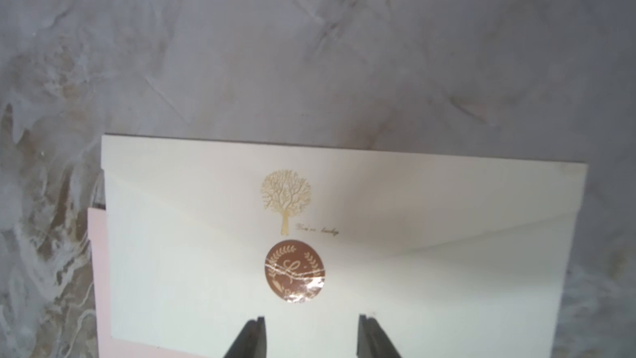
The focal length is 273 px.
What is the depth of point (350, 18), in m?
0.109
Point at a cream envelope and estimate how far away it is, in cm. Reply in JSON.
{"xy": [391, 231], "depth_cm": 12.1}
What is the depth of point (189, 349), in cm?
15.9
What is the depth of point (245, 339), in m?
0.081
